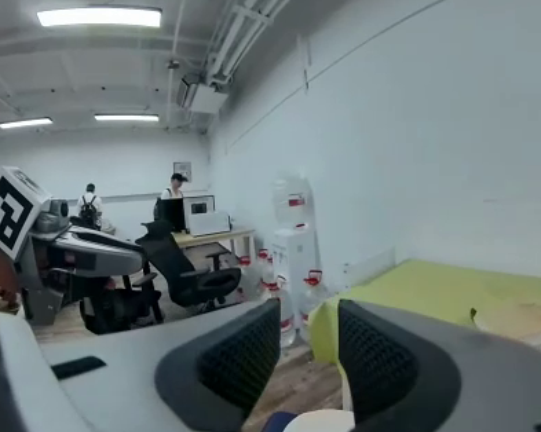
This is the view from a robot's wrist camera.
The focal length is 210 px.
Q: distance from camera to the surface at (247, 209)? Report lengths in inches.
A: The depth is 136.7 in.
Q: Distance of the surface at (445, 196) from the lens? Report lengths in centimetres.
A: Maybe 82.1 cm.
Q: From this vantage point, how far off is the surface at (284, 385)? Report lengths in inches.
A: Looks like 47.2 in.
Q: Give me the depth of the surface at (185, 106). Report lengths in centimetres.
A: Somewhere near 385.5 cm.
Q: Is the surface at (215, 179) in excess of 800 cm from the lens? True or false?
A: false
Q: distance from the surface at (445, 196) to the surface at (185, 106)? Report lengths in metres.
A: Around 4.527 m, point to point.
